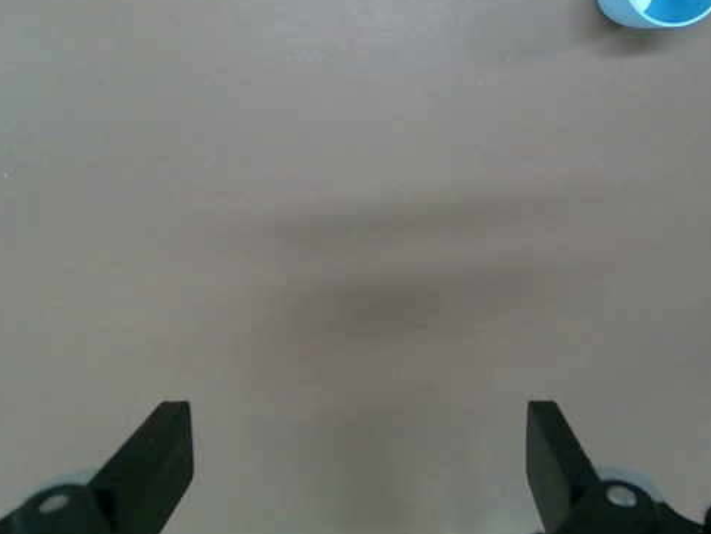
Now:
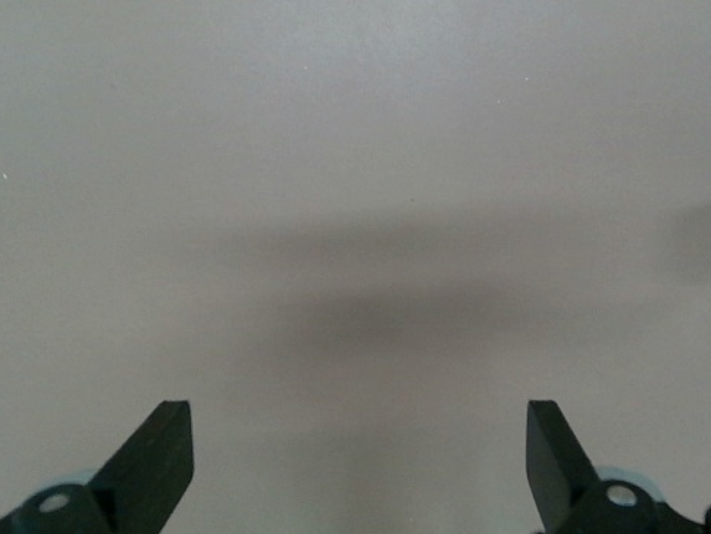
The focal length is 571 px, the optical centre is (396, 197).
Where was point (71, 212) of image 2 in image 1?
[69, 209]
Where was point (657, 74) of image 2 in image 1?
[644, 48]
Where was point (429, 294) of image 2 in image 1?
[422, 279]
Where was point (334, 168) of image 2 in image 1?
[321, 156]
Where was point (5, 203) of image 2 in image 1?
[7, 202]
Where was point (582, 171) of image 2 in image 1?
[571, 150]
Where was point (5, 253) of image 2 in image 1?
[9, 251]
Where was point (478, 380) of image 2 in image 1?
[474, 362]
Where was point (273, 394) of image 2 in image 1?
[273, 381]
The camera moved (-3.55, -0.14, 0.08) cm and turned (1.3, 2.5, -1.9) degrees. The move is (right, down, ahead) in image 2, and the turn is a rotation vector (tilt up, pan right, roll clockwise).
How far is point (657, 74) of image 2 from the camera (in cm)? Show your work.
Match in image 1: (644, 48)
Lens distortion: small
With the camera's turn undone = (644, 48) rotated by (-1.3, -2.5, 1.9) degrees = (618, 72)
Shift in x = 618 - 657 = -39 px
Pixels from centre = 618 - 396 = 222 px
Depth = (focal length × move right - pixels from centre × move ahead) / shift = (571 × (-3.55) - 222 × 0.08) / (-39) = (-2027.05 - 17.76) / (-39) = -2044.81 / (-39) = 52.4 cm
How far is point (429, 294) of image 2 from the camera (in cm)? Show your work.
Match in image 1: (422, 279)
Lens distortion: small
With the camera's turn undone = (422, 279) rotated by (-1.3, -2.5, 1.9) degrees = (394, 293)
Shift in x = 394 - 429 = -35 px
Pixels from centre = 394 - 396 = -2 px
Depth = (focal length × move right - pixels from centre × move ahead) / shift = (571 × (-3.55) - (-2) × 0.08) / (-35) = (-2027.05 - (-0.16)) / (-35) = -2026.89 / (-35) = 57.9 cm
